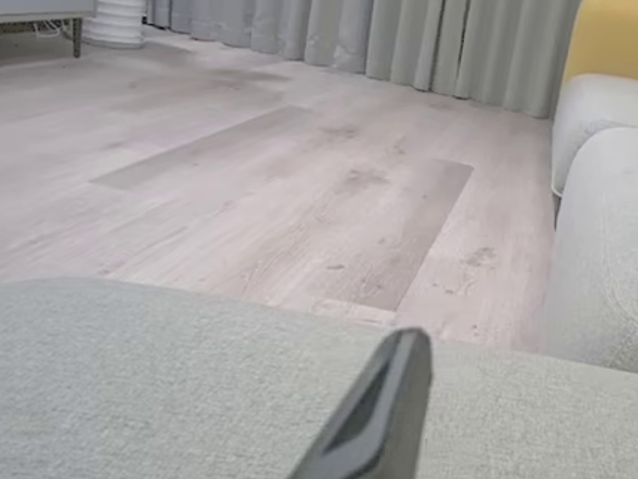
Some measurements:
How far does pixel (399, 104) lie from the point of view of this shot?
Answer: The depth is 125.3 in.
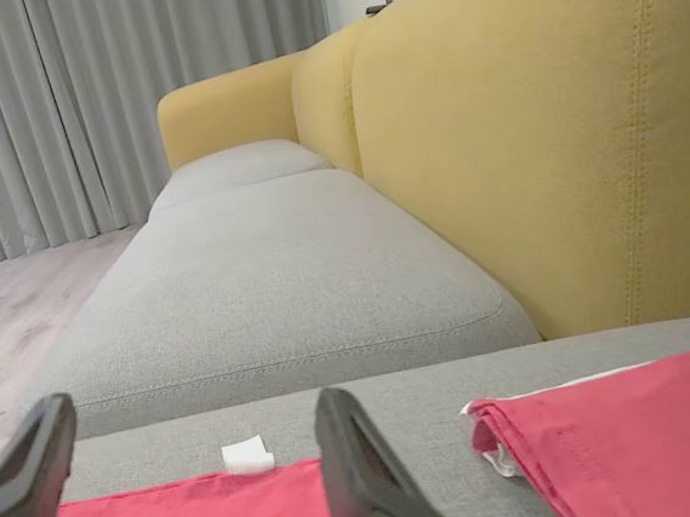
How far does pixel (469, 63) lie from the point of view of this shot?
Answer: The depth is 31.9 in.
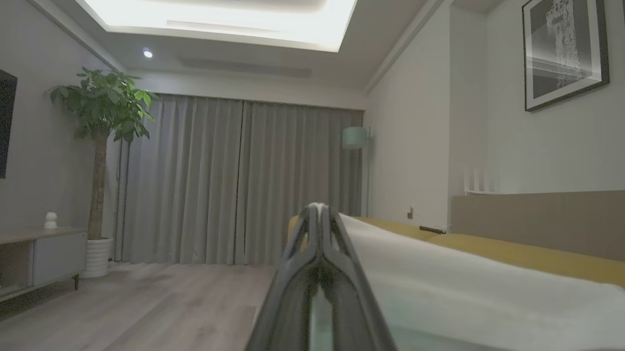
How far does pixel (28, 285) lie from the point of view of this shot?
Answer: The depth is 66.9 in.
